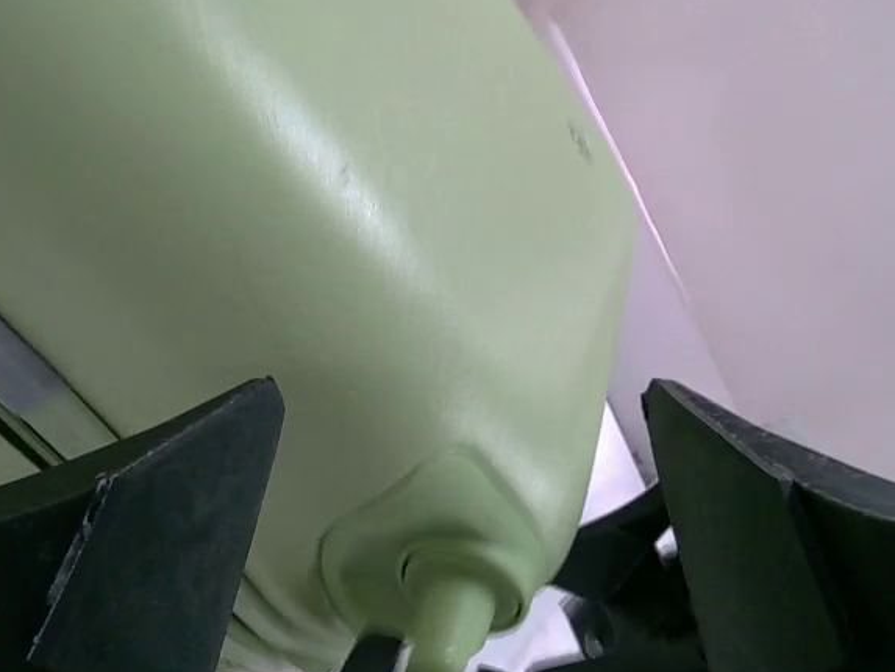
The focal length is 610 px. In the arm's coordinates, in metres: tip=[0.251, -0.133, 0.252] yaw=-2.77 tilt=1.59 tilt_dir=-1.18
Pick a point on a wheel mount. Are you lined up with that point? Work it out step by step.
Wheel mount: at (436, 566)
Going straight down, the gripper lands at: (298, 474)
Offset right in the picture ≈ 0.048 m
Offset up in the picture ≈ -0.018 m
Picture right, in the arm's axes = (cos(yaw), sin(yaw)) = (cos(-2.77), sin(-2.77)) = (-0.932, -0.363)
Picture up, in the arm's axes = (-sin(yaw), cos(yaw)) = (0.363, -0.932)
Move = offset right × picture right + offset up × picture up = 0.048 × (-0.932, -0.363) + (-0.018) × (0.363, -0.932) = (-0.051, -0.001) m
Goal = tip + move = (0.251, -0.133) + (-0.051, -0.001) = (0.200, -0.134) m
Distance to move = √((-0.051)² + (-0.001)²) = 0.051 m
Lined up (within 0.02 m)? 0.051 ≥ 0.02, so no
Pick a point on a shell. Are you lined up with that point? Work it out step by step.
Shell: at (295, 222)
Going straight down, the gripper lands at: (298, 474)
Offset right in the picture ≈ -0.041 m
Offset up in the picture ≈ 0.045 m
Picture right, in the arm's axes = (cos(yaw), sin(yaw)) = (cos(-2.77), sin(-2.77)) = (-0.932, -0.363)
Picture up, in the arm's axes = (-sin(yaw), cos(yaw)) = (0.363, -0.932)
Move = offset right × picture right + offset up × picture up = -0.041 × (-0.932, -0.363) + 0.045 × (0.363, -0.932) = (0.055, -0.027) m
Goal = tip + move = (0.251, -0.133) + (0.055, -0.027) = (0.306, -0.160) m
Distance to move = √(0.055² + (-0.027)²) = 0.061 m
Lined up (within 0.02 m)? 0.061 ≥ 0.02, so no
